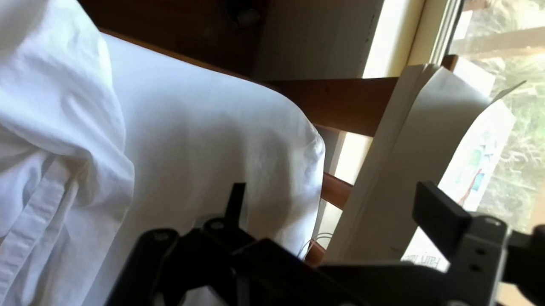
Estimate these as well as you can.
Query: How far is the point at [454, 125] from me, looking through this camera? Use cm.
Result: 26.0 centimetres.
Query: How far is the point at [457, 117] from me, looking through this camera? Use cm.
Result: 26.1 centimetres.
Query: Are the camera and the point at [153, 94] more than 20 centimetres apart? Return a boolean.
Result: True
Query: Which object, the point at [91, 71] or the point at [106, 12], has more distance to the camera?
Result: The point at [106, 12].
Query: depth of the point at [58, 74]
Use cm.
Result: 22.9 centimetres.
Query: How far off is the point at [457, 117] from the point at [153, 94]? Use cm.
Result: 27.2 centimetres.
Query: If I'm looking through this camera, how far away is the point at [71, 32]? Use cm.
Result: 22.5 centimetres.
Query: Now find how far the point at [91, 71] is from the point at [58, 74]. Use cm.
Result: 2.2 centimetres.
